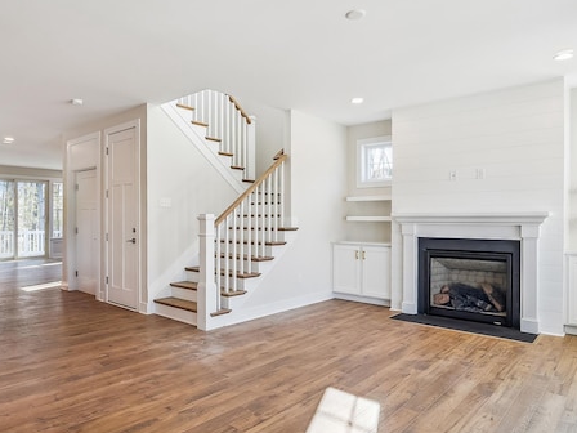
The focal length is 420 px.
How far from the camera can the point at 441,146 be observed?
5216 millimetres

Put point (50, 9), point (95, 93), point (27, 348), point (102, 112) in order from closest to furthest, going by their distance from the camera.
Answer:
1. point (50, 9)
2. point (27, 348)
3. point (95, 93)
4. point (102, 112)

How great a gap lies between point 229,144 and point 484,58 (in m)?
3.70

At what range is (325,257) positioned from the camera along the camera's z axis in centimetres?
613

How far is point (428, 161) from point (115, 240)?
13.9 feet

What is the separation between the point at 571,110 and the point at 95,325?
5732 mm

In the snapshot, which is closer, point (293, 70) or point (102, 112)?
point (293, 70)

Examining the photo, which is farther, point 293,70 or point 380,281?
point 380,281

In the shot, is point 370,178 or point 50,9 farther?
point 370,178

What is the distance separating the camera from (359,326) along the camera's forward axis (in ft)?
15.6

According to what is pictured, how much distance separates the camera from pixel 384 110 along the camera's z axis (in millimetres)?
5617

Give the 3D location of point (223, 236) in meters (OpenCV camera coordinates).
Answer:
(-0.84, 0.25, 5.40)

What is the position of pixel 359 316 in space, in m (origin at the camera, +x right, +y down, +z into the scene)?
(0.85, 1.19, 5.23)

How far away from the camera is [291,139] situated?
5.61 metres

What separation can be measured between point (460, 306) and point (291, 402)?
3.05m

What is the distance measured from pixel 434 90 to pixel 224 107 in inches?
119

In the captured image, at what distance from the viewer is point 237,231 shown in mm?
5887

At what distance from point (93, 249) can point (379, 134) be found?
4657mm

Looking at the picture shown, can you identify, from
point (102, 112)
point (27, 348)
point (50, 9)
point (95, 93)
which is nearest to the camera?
point (50, 9)

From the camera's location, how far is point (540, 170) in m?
4.56

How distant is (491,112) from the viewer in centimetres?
485

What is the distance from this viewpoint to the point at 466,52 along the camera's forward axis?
3.66m

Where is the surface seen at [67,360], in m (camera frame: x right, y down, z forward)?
(-1.88, 1.22, 3.55)
